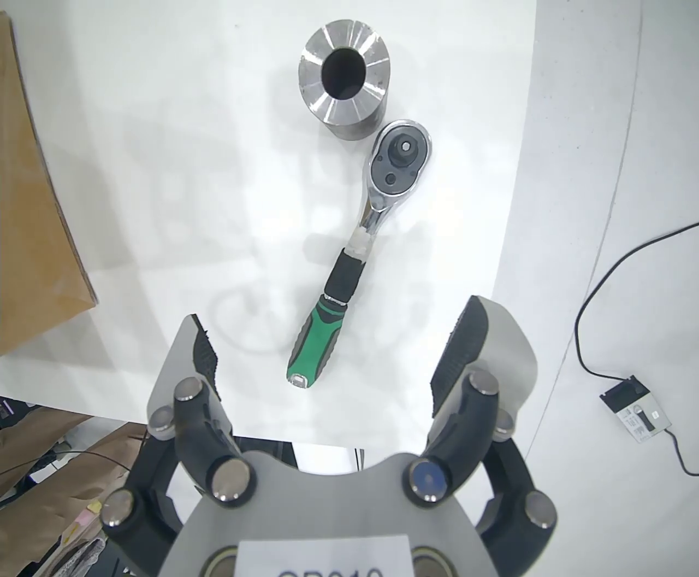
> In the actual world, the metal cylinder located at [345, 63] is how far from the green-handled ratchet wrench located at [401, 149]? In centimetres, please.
roughly 4.6 centimeters
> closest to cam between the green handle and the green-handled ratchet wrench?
Should be the green-handled ratchet wrench.
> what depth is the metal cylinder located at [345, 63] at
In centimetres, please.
The metal cylinder located at [345, 63] sits about 10.6 centimeters away.
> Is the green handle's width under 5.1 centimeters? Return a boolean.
True
